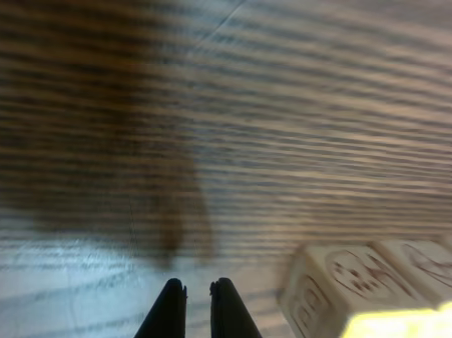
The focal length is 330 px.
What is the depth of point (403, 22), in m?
0.084
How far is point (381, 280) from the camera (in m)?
0.100
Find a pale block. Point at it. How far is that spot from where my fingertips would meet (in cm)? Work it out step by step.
Where the fingertips would meet: at (191, 296), depth ≈ 9.5 cm
Pale block: at (357, 311), depth ≈ 8.8 cm
Ahead = object depth - fingertip depth = 8.8 - 9.5 = -0.7 cm
Right of the fingertips ≈ 4.5 cm
Down from the fingertips ≈ 0.2 cm
Distance = √(ahead² + right² + down²) = √((-0.7)² + 4.5² + 0.2²) = 4.6 cm
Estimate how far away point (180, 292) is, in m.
0.084
